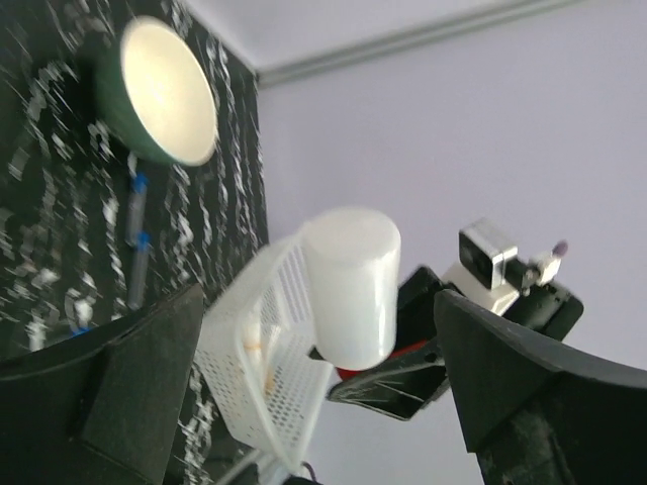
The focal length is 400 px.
**Question:** What's farther from the viewpoint: pixel (408,415) or pixel (478,420)? Reply in plain English.
**Answer:** Pixel (408,415) is further away.

**Question:** am i right that pixel (442,303) is further from camera than pixel (43,205)
**Answer:** nope

**Question:** Estimate how far pixel (442,303) lies from pixel (478,420) in the physical scene. [millimeters] Reply in plain English.
**Answer:** Best guess: 43 mm.

**Question:** Camera distance of pixel (289,181) in millimeters? Reply in plain English.
**Answer:** Estimated at 868 mm.

**Question:** Range to pixel (488,393) in millimeters? Reply in plain English.
**Answer:** About 102 mm.

